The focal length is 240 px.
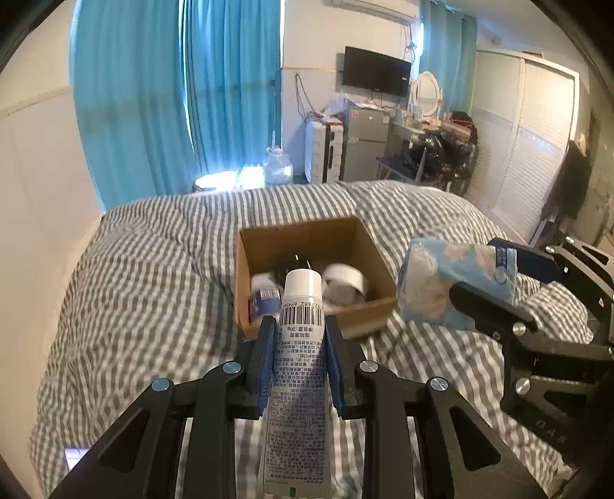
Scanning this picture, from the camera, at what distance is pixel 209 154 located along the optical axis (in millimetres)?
2124

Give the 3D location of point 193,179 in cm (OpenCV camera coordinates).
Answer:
(-99.6, -79.7, 201.4)

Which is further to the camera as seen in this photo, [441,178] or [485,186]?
[485,186]

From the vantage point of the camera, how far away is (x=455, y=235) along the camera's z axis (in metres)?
0.412

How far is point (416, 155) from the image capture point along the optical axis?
151.1 cm

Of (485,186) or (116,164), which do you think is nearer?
(116,164)

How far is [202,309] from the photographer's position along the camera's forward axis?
35.4cm

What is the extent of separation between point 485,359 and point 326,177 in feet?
6.681

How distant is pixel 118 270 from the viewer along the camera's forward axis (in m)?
0.360

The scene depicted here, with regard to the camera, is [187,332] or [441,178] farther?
[441,178]

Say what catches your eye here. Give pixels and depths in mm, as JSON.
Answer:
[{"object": "checked bedcover", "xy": [146, 292], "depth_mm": 346}]

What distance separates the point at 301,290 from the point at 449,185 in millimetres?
2840

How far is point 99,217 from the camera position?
0.643m

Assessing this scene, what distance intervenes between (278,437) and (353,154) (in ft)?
7.188

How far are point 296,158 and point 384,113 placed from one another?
3.320ft

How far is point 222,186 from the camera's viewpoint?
200.1 centimetres

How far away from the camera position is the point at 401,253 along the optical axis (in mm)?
456

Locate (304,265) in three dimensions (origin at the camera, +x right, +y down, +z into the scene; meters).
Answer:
(0.011, 0.004, 0.421)
